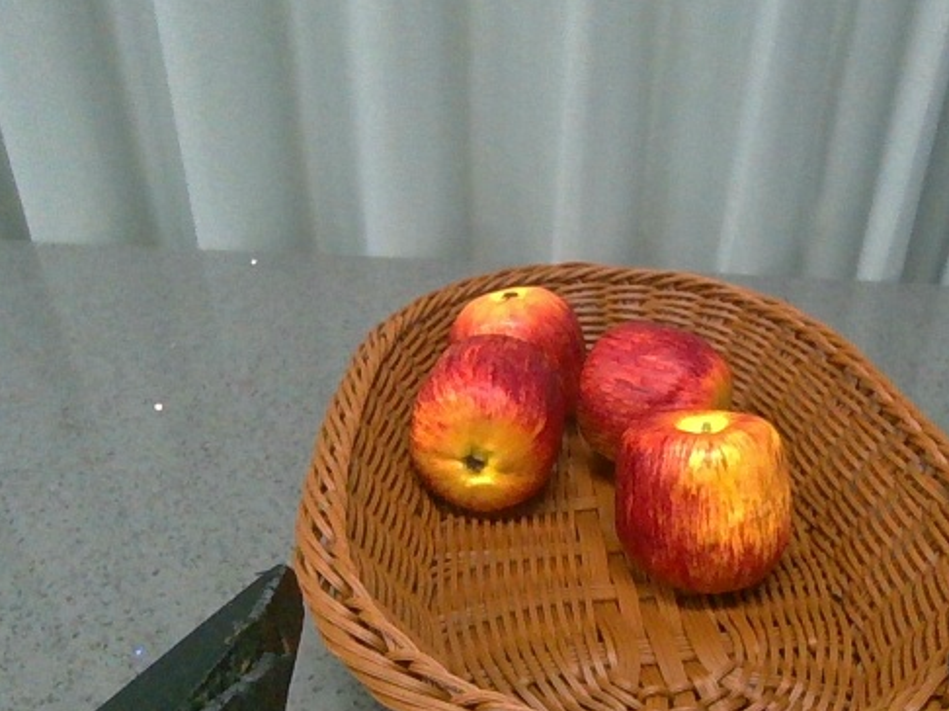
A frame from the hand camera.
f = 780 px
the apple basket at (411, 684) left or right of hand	Left
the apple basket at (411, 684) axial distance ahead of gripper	5.2 cm
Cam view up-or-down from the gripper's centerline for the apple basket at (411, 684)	Down
